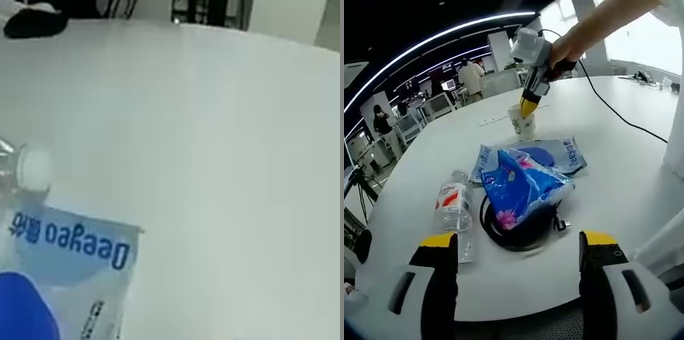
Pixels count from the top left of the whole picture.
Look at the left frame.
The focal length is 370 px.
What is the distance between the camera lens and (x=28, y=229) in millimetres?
223

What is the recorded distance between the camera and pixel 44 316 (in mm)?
179

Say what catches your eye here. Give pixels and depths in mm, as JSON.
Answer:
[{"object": "table", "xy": [306, 147], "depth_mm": 346}]

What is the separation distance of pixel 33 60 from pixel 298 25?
186.3cm

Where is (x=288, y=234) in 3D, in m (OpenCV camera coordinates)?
(0.088, 0.045, 0.259)

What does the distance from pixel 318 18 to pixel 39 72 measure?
6.315 ft

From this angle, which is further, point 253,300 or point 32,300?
point 253,300

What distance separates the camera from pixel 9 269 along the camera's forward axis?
204mm

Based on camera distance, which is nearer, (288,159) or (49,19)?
(288,159)

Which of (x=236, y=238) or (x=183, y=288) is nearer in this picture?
(x=183, y=288)

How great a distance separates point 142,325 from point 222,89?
29.0 cm

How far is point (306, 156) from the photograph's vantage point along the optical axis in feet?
1.096

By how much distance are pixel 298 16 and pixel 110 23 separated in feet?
5.508

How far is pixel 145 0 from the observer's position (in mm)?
1705

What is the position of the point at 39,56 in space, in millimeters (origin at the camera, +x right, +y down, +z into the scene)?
(-167, -158, 454)

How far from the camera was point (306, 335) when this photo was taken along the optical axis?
0.199m

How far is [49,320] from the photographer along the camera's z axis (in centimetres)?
17.8

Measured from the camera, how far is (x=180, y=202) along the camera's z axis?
270 mm
